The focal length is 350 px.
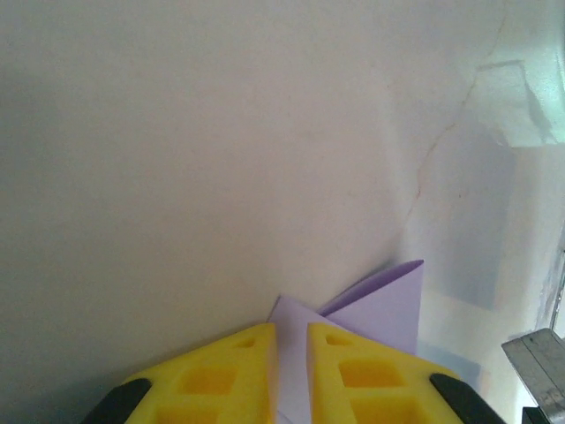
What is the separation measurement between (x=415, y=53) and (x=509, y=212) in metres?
0.17

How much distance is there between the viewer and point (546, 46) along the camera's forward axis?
231 millimetres

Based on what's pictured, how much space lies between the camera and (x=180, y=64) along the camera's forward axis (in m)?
0.07

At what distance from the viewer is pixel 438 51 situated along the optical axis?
13.2 cm

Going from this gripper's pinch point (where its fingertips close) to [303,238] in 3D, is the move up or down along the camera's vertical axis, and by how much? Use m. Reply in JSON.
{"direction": "up", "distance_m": 0.027}

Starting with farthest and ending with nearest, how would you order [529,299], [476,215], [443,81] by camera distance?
[529,299] → [476,215] → [443,81]

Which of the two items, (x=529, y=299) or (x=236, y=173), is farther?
(x=529, y=299)

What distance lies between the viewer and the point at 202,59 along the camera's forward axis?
69 mm

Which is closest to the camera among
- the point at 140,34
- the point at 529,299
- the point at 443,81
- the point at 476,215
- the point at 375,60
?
the point at 140,34

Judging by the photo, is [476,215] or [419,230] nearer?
[419,230]

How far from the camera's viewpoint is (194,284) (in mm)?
76

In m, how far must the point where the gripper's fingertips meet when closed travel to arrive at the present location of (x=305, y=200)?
0.04

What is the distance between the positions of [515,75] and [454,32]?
0.289ft

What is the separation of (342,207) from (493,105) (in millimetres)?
130

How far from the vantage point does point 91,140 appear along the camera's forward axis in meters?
0.06

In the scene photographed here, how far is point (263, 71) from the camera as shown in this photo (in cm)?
7.9

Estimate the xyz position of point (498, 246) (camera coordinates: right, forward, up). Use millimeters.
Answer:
(142, 227, -23)

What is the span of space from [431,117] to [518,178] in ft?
0.47

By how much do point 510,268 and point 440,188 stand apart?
15.5cm

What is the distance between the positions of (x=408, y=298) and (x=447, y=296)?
0.221 feet

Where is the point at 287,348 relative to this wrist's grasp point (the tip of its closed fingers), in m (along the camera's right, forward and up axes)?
(0.000, 0.006, -0.004)

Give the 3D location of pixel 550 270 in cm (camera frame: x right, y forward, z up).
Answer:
(29.2, 37.4, -6.5)

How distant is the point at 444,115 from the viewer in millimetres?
144

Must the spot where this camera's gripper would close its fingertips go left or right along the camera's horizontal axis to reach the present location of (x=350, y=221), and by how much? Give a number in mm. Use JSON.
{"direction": "right", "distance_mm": 20}

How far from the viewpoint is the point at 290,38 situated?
8.3 cm

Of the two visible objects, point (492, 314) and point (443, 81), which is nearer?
point (443, 81)

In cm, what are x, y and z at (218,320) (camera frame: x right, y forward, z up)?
(-1.5, 8.2, -2.6)
